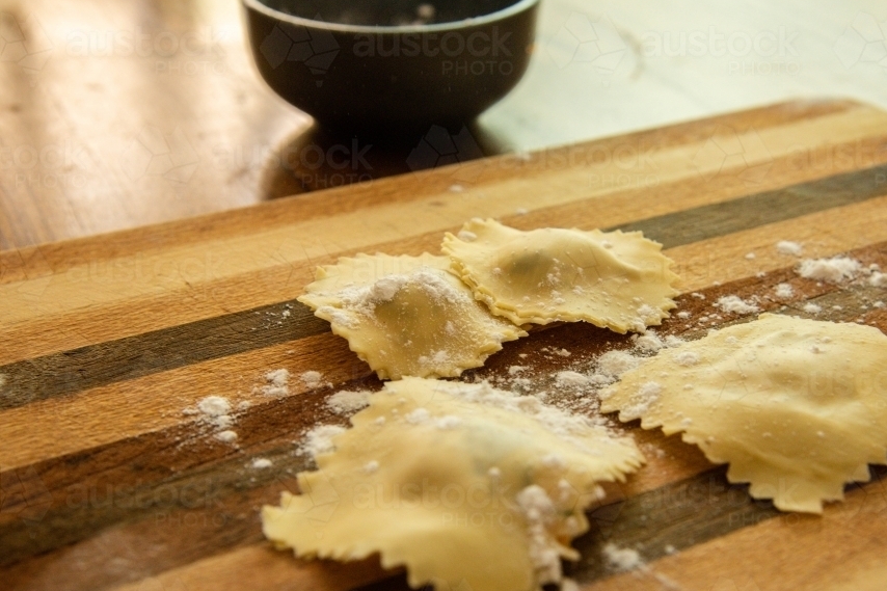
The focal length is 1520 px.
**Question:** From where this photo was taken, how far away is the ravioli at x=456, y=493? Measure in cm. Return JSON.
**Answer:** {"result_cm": 28.7}

